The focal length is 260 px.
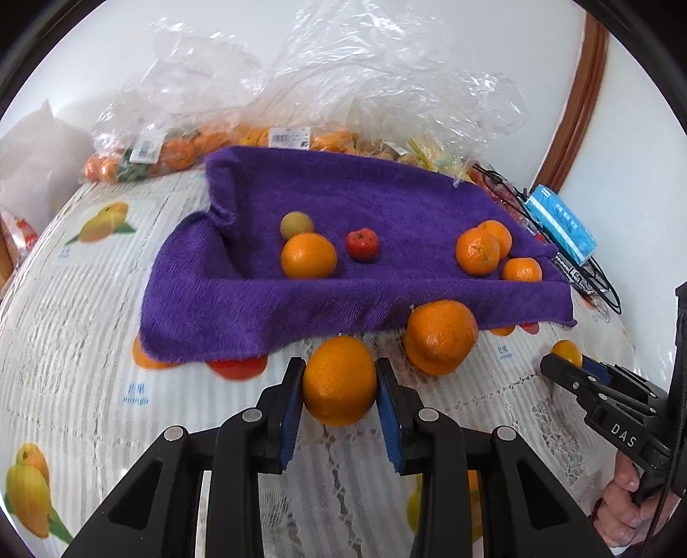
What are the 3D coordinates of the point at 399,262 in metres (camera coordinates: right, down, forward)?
(0.048, -0.028, 0.204)

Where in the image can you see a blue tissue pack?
(560,223)

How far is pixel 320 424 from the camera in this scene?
117 mm

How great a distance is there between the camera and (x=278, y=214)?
215 mm

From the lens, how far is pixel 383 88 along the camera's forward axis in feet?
0.785

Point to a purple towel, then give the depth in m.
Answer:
(326, 296), 0.126 m

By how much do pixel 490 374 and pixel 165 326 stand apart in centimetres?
20.0

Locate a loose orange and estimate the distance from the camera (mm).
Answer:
[440,337], 126 mm

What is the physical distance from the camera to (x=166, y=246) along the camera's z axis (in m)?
0.121

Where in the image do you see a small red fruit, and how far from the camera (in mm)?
[363, 245], 181 mm

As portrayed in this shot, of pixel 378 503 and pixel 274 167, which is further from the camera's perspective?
pixel 274 167

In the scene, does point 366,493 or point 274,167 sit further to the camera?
point 274,167

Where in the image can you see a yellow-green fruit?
(296, 224)

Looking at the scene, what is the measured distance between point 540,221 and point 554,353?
33.8 centimetres

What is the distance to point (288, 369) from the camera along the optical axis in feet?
0.335

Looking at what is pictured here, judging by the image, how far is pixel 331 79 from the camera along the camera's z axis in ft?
0.734

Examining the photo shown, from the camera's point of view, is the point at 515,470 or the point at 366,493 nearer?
the point at 515,470

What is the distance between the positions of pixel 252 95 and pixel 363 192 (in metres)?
0.162

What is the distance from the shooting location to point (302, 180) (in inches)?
10.23

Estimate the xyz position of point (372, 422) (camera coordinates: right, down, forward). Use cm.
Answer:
(1.7, 6.3, 12.2)

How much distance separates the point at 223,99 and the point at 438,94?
0.229 meters

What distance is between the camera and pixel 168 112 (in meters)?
0.177
